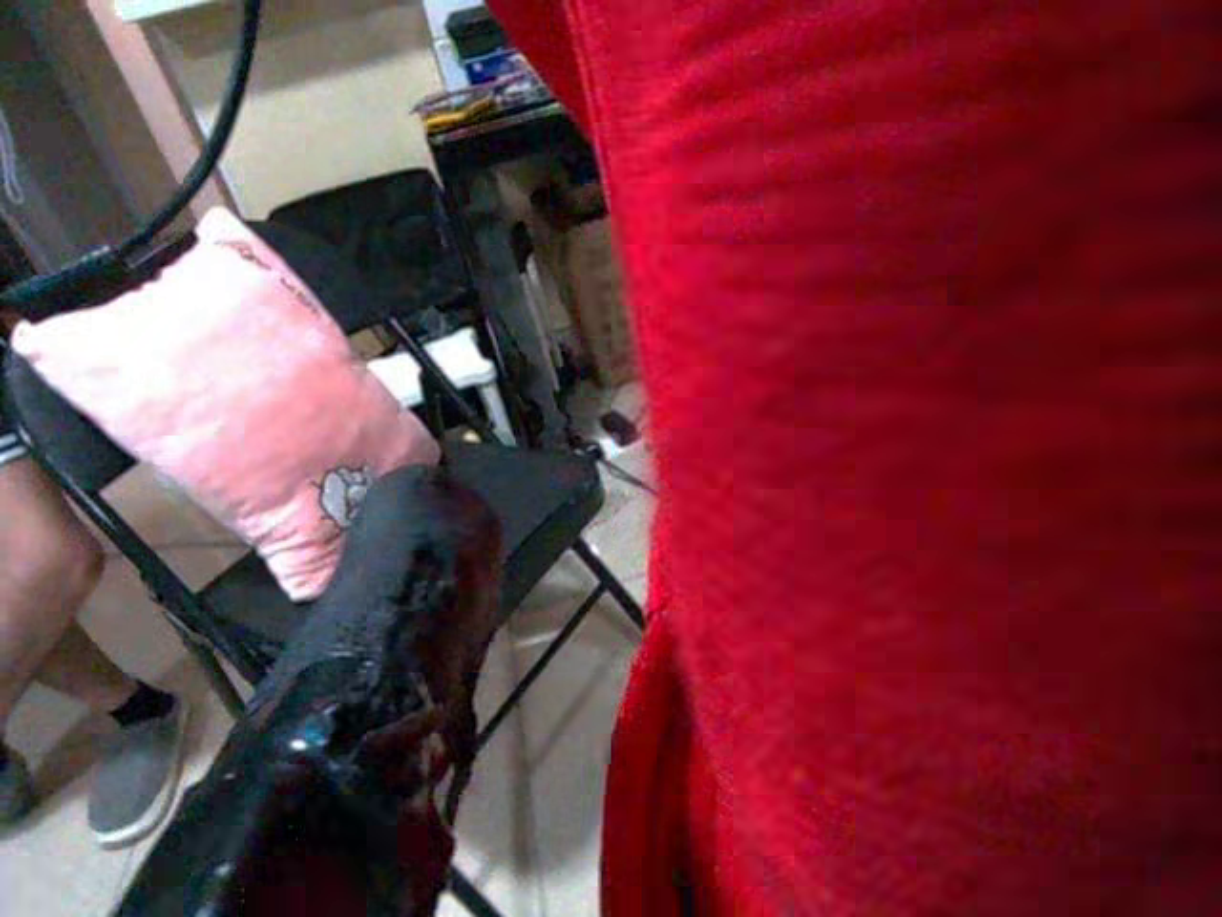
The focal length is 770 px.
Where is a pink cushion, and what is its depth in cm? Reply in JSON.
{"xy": [210, 392], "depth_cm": 75.4}
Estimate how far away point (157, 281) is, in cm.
79.2
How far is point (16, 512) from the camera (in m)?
0.94
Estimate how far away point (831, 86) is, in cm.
6.1
